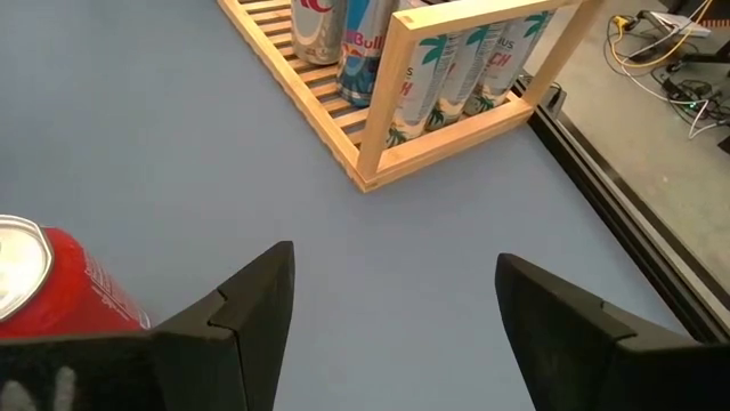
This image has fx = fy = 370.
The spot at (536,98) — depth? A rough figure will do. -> The spot at (536,98) sits about 44 cm away.
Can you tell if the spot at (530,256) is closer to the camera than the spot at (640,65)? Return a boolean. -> true
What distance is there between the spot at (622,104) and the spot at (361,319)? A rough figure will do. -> Approximately 248 cm.
